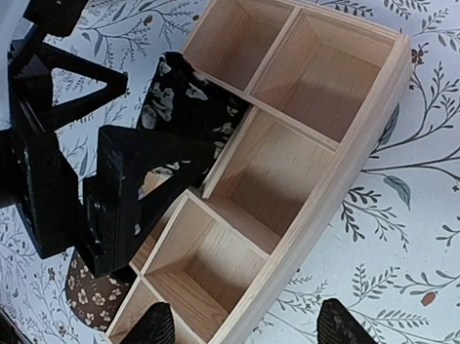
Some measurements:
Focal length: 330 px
What is the fingertip distance to the wooden box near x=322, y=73? In cm, please. Tell me briefly.
20.0 centimeters, roughly.

